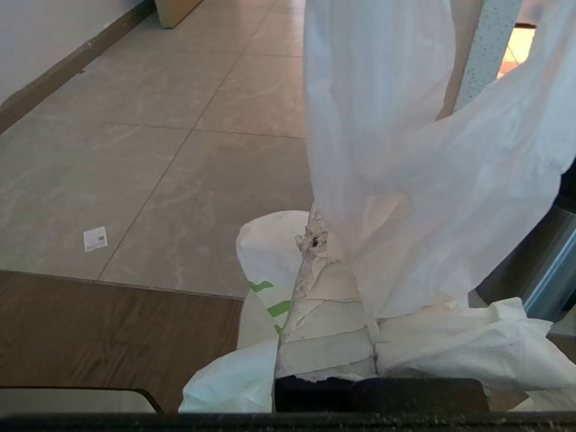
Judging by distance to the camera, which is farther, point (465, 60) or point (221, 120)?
point (221, 120)

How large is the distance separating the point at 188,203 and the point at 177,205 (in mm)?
30

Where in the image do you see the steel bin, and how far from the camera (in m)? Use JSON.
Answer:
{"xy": [573, 240], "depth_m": 0.616}

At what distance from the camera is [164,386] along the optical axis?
28.95 inches

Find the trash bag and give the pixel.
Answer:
(418,179)

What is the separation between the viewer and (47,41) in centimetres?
149.9

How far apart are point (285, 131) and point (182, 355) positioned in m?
0.785

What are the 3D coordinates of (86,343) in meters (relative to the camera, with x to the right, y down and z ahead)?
(-0.397, 0.252, 0.805)

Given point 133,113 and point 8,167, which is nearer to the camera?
point 8,167

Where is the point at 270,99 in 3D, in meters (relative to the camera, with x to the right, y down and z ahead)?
(-0.064, -0.429, 1.455)

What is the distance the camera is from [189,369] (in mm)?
756

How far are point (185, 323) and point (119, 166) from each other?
599 mm

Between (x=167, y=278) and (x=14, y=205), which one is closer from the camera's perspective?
(x=167, y=278)

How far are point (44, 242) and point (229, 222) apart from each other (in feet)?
1.452

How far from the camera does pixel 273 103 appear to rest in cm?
143.2

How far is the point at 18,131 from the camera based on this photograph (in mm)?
1350

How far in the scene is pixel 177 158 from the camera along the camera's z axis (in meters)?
1.217

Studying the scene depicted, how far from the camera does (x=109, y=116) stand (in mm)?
1406

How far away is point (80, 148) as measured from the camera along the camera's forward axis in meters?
1.274
